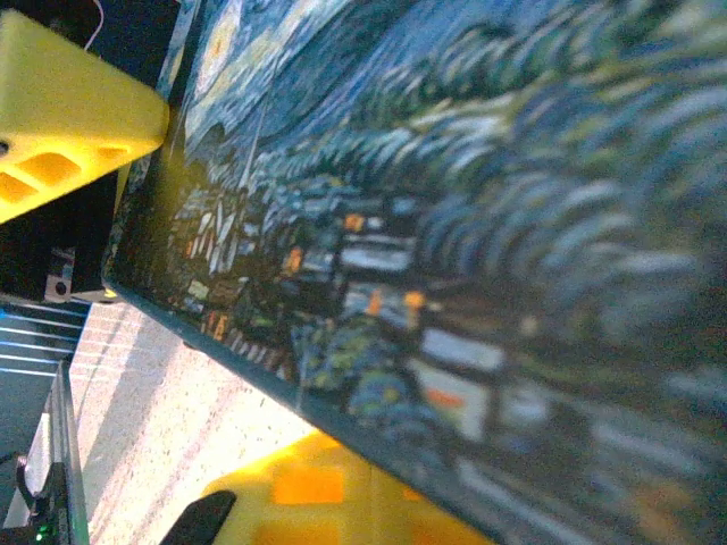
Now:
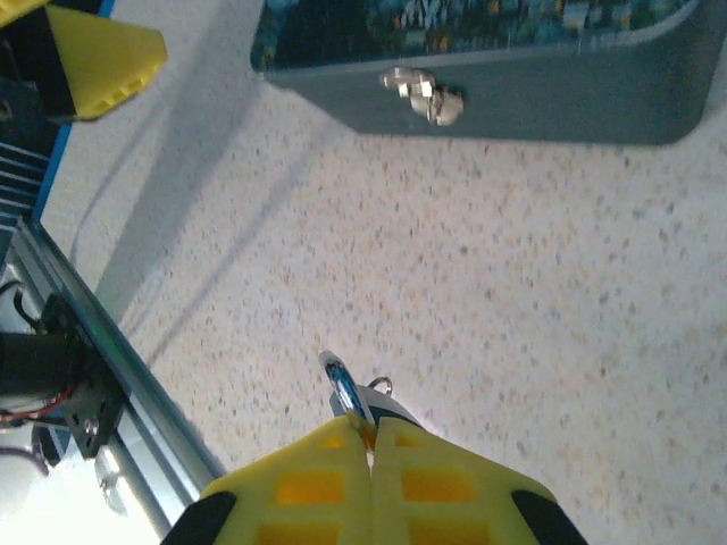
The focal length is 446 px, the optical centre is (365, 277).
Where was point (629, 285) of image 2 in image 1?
out of view
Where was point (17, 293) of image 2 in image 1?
[16, 465]
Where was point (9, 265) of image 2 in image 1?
[45, 413]
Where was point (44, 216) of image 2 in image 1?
[72, 368]
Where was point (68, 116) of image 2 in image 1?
moved
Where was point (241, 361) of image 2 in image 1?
out of view
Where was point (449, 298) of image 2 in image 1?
out of view
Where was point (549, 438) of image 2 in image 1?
out of view
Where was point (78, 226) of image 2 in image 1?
[87, 385]
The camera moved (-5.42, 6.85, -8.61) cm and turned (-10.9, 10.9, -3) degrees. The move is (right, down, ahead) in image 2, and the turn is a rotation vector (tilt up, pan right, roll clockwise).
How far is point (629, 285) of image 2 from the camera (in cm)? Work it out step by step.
Match in image 1: out of view, so can't triangulate
Estimated depth ≈ 16.4 cm
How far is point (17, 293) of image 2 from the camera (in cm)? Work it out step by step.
Match in image 1: (16, 465)
Lens distortion: small
Without the rotation = (16, 465) rotated by (10.9, -10.9, 3) degrees = (-126, 374)
Shift in x = -126 - 17 = -143 px
Pixels from centre = -126 - 365 = -491 px
Depth = (focal length * move right - pixels from centre * move ahead) / shift = (446 * (-5.42) - (-491) * (-8.61)) / (-143) = (-2417.32 - 4227.51) / (-143) = -6644.83 / (-143) = 46.5 cm
